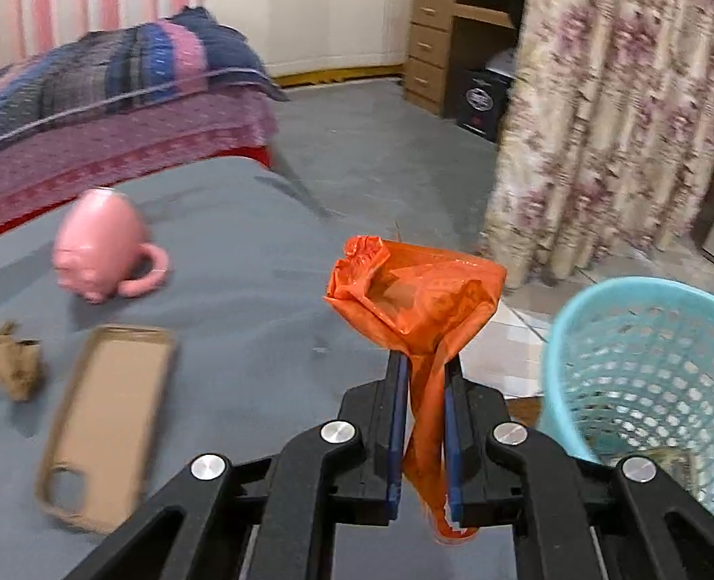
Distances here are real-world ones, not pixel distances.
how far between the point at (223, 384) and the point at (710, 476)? 44.6 centimetres.
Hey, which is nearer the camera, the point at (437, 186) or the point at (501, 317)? The point at (501, 317).
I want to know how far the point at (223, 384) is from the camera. 25.7 centimetres.
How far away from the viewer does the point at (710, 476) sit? 27.3 centimetres.
